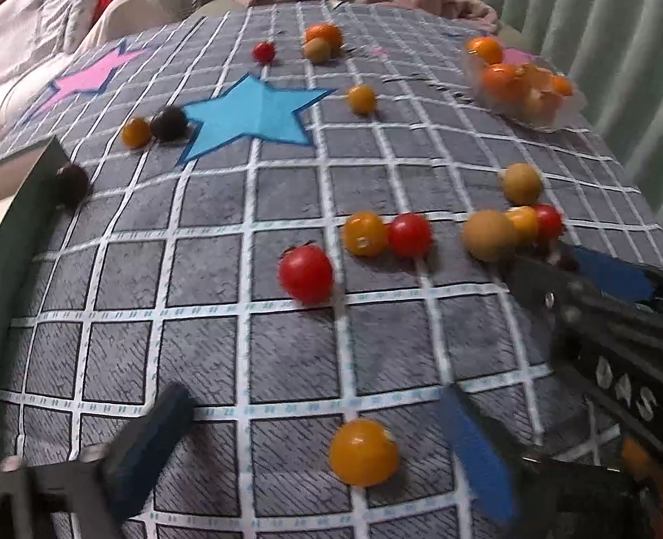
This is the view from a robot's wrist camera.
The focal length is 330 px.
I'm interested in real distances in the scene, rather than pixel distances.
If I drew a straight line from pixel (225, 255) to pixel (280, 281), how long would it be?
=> Approximately 0.035 m
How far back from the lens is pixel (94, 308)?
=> Approximately 0.124 m
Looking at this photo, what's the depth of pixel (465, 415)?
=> Approximately 0.089 m
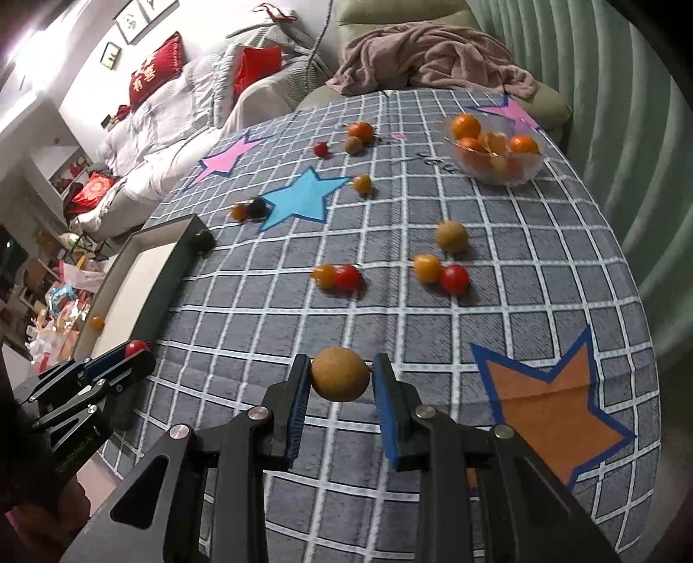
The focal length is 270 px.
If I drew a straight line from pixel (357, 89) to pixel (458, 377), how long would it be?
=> Approximately 0.909 m
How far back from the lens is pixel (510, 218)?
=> Approximately 0.208 m
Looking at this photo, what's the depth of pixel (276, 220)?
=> Approximately 0.294 m
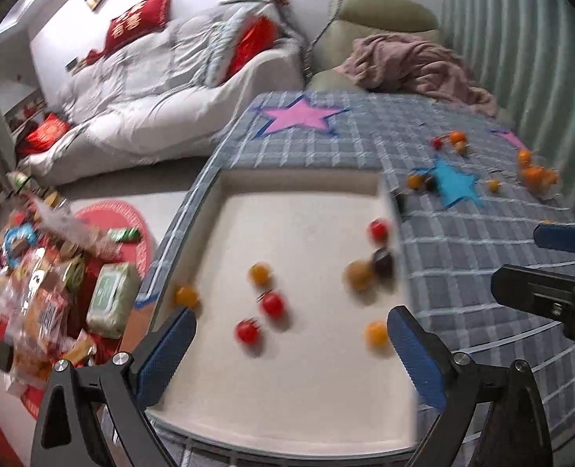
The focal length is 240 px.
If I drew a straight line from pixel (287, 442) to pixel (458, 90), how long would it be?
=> Approximately 1.158 m
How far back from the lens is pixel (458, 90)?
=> Approximately 0.678 m
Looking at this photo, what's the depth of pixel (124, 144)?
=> Approximately 1.075 m
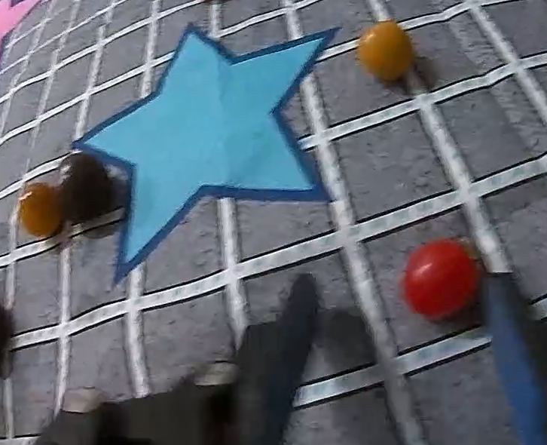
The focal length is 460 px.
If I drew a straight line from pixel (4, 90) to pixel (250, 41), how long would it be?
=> Approximately 0.199 m
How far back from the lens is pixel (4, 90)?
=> Approximately 0.282 m
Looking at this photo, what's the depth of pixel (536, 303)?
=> Approximately 0.112 m
